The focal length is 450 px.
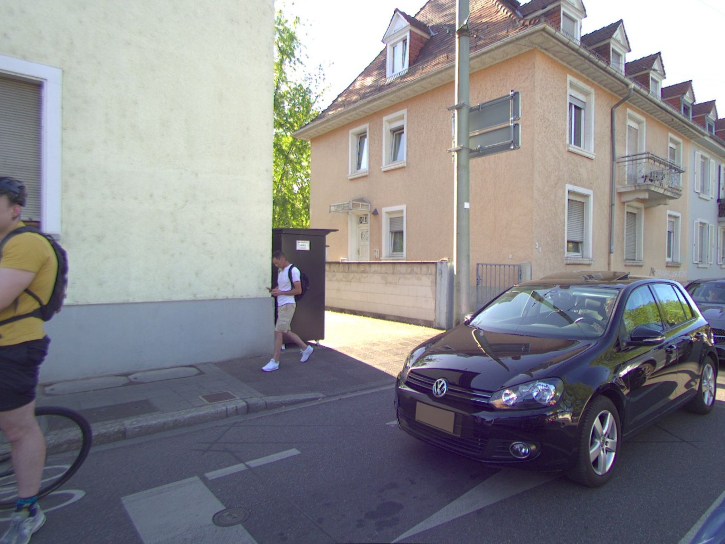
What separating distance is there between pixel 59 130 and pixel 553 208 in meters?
11.4

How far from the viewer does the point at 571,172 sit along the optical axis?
1303 cm

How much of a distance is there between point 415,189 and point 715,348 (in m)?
10.1

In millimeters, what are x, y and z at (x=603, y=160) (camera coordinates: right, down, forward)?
(7818, -3482, 14197)

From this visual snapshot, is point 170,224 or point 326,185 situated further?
point 326,185

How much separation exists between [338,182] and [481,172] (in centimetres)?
756

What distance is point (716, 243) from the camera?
71.4 ft

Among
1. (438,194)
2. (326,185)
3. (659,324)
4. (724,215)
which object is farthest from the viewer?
(724,215)

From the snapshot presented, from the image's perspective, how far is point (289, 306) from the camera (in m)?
6.50

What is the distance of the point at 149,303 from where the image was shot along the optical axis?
6181 millimetres

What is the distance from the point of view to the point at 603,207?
46.8ft

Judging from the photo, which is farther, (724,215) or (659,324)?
(724,215)

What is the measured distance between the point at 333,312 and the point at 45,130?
8353 mm

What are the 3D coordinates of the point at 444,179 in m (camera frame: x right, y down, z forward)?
(2.67, -2.88, 14.47)

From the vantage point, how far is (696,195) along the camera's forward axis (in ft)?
65.6

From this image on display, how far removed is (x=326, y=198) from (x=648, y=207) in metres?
12.9

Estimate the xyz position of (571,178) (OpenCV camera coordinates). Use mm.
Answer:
(6187, -2653, 13016)

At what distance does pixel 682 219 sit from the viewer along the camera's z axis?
746 inches

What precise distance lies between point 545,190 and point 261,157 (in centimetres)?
834

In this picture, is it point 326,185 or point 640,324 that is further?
point 326,185

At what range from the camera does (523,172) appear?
12.1m

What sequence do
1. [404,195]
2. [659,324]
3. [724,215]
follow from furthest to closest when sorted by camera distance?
[724,215] → [404,195] → [659,324]

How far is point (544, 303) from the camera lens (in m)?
5.22
